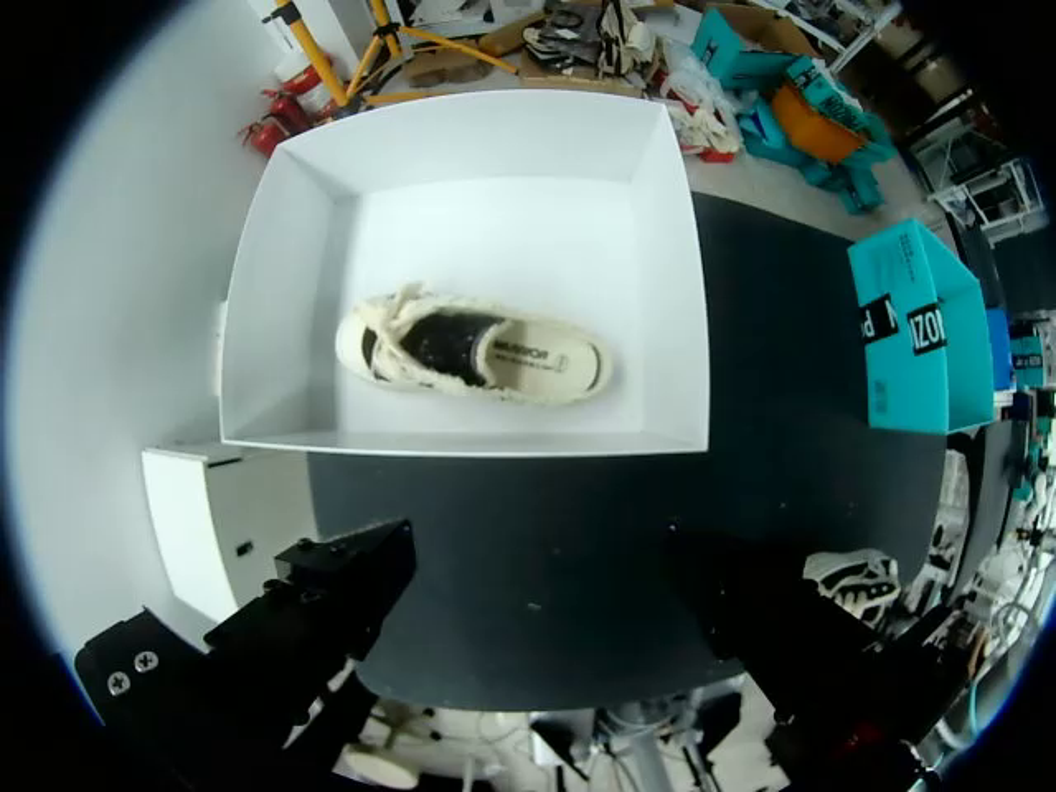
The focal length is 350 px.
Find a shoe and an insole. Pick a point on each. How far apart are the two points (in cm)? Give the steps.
Shoe: pixel (405, 339), depth ~ 27.7 cm
Insole: pixel (545, 362), depth ~ 31.2 cm
Difference across the image ~ 12.1 cm
Depth difference = 31.2 - 27.7 = 3.5 cm
Distance = sqrt(difference across the image**2 + depth difference**2) = sqrt(12.1**2 + 3.5**2) = 12.6 cm
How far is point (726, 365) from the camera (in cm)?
35.0
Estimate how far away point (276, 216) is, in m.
0.24
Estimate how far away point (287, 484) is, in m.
0.97
